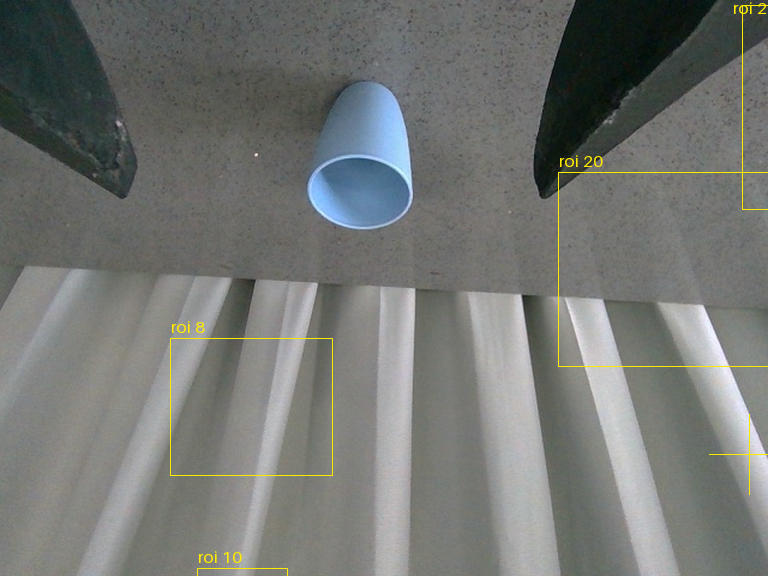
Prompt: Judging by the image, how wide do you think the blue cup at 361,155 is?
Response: Around 6.8 centimeters

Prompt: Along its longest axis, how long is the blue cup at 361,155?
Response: Around 11.8 centimeters

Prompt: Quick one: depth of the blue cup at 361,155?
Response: Around 32.1 centimeters

